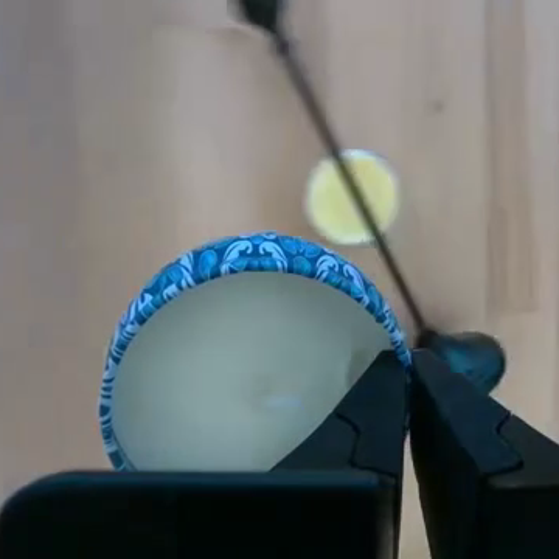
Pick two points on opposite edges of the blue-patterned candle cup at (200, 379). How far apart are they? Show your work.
Physical span ~ 6.2 cm
Edges: (106, 450), (352, 266)
Span in pixels = sqrt((352 - 106)**2 + (450 - 266)**2) = 307 px
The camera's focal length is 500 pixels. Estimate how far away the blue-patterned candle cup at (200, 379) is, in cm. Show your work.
Distance from the camera = focal length * physical span / span in pixels = 500 * 6.2 / 307 = 10.1 cm
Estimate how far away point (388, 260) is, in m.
0.307
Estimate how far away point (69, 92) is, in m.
0.277
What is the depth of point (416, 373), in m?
0.092
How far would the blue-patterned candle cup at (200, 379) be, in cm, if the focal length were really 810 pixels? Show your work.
Distance from the camera = focal length * physical span / span in pixels = 810 * 6.2 / 307 = 16.4 cm
